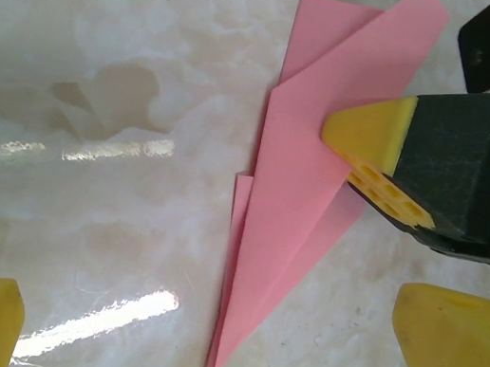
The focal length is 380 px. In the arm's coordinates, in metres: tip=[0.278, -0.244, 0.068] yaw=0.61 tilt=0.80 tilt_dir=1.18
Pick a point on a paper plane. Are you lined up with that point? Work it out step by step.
Paper plane: at (307, 189)
Going straight down, the gripper lands at: (111, 251)
Offset right in the picture ≈ 0.089 m
Offset up in the picture ≈ 0.018 m
Picture right, in the arm's axes = (cos(yaw), sin(yaw)) = (cos(0.61), sin(0.61)) = (0.820, 0.573)
Picture up, in the arm's axes = (-sin(yaw), cos(yaw)) = (-0.573, 0.820)
Move = offset right * picture right + offset up * picture up = 0.089 * (0.820, 0.573) + 0.018 * (-0.573, 0.820) = (0.063, 0.066) m
New position = tip + move = (0.278, -0.244) + (0.063, 0.066) = (0.341, -0.178) m
Length of the move = sqrt(0.063^2 + 0.066^2) = 0.091 m
Lined up (within 0.02 m)? 0.091 >= 0.02, so no
